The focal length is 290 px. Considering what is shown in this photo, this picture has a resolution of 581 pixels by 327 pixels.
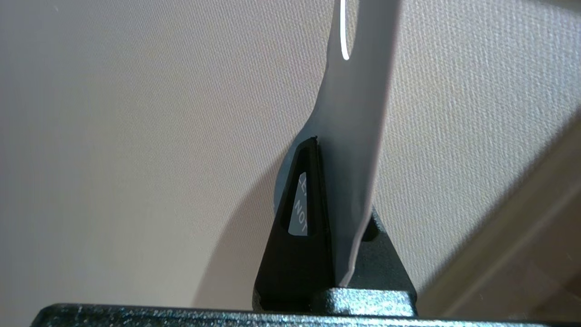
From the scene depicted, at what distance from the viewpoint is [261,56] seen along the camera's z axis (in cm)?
12.2

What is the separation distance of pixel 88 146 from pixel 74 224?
97mm

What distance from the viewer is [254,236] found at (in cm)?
16.1

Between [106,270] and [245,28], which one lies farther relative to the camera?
[106,270]

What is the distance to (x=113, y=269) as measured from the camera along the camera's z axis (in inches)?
9.93

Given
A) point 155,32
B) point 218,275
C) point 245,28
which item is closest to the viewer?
point 245,28

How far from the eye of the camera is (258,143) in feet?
0.450

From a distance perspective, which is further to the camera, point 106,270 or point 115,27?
point 106,270

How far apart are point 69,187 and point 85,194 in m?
0.020

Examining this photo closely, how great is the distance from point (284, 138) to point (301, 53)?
0.120 ft

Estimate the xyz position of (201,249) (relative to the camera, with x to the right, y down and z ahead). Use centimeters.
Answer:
(-5.8, 5.4, 18.5)

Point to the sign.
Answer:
(354, 136)

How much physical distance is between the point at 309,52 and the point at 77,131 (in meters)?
0.176

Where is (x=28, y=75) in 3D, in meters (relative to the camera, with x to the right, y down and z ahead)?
(-0.183, -0.062, 0.202)

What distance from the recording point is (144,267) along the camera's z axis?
226 mm

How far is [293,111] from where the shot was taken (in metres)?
0.125

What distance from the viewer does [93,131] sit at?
192mm

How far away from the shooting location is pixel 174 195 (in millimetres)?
178
